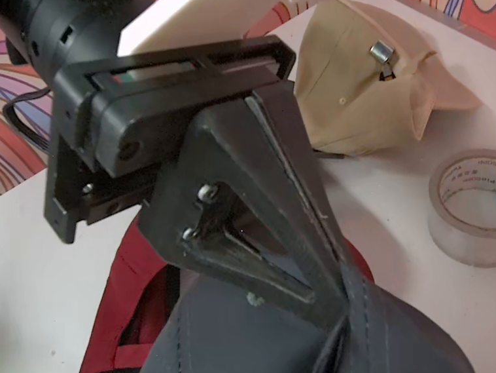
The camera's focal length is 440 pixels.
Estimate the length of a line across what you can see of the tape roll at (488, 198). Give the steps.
True span ≈ 10.7 cm
Edges: (486, 266), (488, 149)
Span in the image = sqrt((488 - 486)^2 + (266 - 149)^2) = 117 px
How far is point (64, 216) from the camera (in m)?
0.15
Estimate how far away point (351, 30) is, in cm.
51.7
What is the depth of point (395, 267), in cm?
43.3
